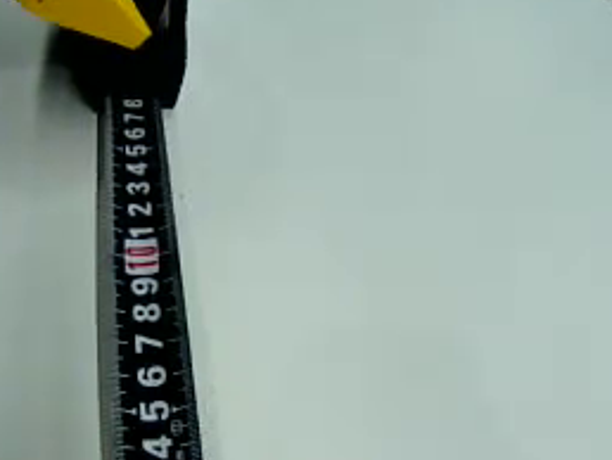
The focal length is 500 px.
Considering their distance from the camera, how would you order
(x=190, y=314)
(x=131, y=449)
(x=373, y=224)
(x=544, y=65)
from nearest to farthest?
(x=131, y=449), (x=190, y=314), (x=373, y=224), (x=544, y=65)

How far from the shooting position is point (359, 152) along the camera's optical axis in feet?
0.736

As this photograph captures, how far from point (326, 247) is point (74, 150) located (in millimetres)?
106

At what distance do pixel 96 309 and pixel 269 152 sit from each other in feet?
0.324

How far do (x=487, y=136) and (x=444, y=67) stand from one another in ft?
0.202

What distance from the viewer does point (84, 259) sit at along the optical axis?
6.19 inches

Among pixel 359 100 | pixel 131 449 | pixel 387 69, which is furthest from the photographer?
pixel 387 69

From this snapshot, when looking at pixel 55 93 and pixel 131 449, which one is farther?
pixel 55 93

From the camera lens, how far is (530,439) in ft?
0.536

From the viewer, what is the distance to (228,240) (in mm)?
177

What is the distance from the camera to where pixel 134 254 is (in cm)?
14.4

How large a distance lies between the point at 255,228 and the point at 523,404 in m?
0.120

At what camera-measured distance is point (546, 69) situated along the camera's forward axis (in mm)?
365

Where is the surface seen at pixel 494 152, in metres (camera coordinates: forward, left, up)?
(0.259, -0.104, 0.045)

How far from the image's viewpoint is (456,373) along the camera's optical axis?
0.557 feet

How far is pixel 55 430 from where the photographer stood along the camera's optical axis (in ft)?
0.396

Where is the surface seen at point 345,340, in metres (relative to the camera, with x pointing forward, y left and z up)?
(0.165, -0.014, -0.036)

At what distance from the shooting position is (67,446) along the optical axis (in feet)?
0.391

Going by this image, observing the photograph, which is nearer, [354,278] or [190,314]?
[190,314]

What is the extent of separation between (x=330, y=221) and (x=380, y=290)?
0.033 metres

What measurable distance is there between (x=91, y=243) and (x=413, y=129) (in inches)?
6.47

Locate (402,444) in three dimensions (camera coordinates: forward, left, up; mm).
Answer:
(148, -33, -65)

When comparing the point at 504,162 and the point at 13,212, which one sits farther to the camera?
the point at 504,162
